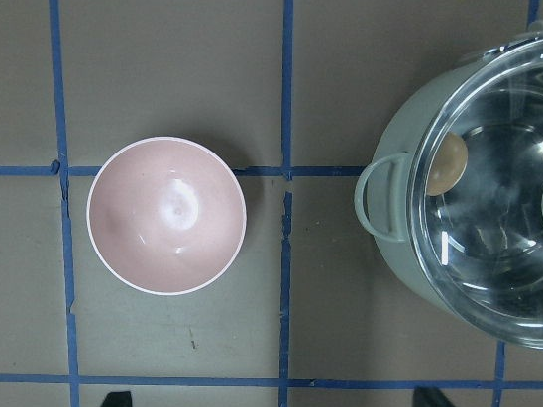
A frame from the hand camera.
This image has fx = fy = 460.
[request] Width of the pink bowl please.
[reply] 148 mm
[request] Which is further off, the pink bowl or the brown egg?
[reply] The pink bowl
[request] i need the depth for the lid
[reply] 441 mm
